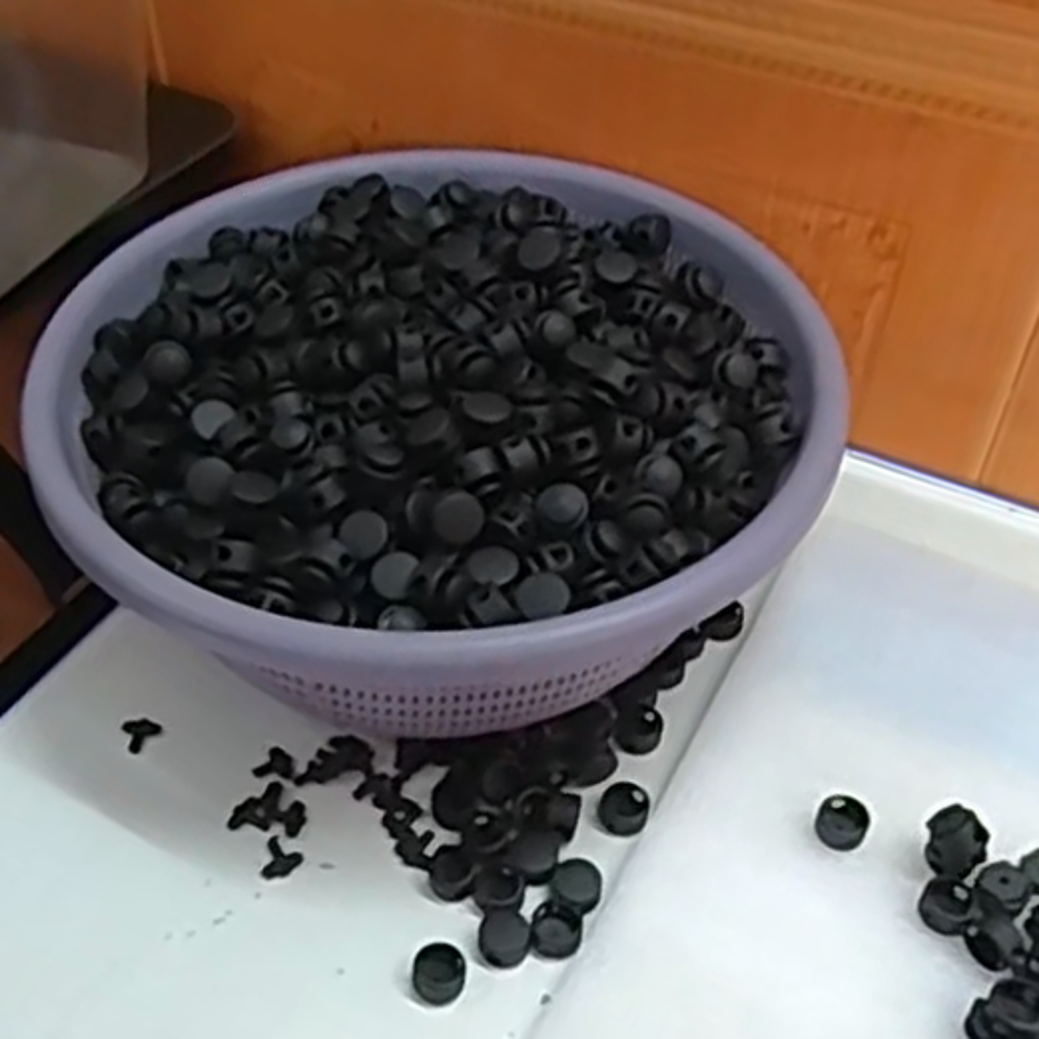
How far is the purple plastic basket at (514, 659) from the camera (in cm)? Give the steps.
Edges: (18, 420), (848, 420)
Actual size ≈ 33.1 cm
Size in the image = 848 - 18 = 830 px
Focal length ≈ 1270 px
Depth = focal length × actual size / size in the image = 1270 × 33.1 / 830 = 50.6 cm
